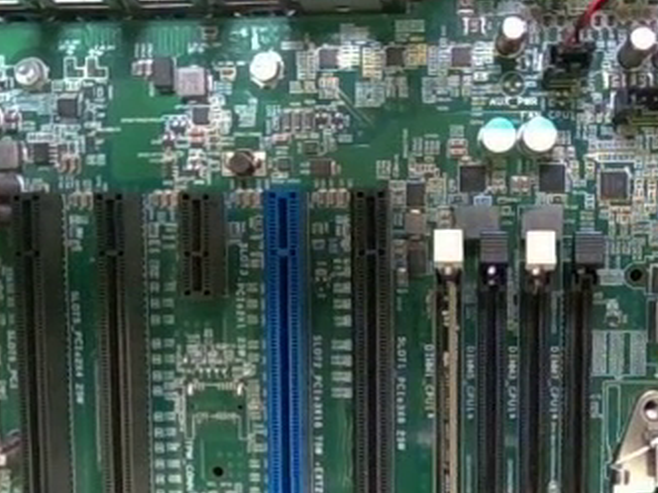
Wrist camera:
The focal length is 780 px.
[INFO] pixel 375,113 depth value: 19.1cm
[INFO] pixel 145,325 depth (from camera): 19.9cm
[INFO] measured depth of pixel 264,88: 19.5cm
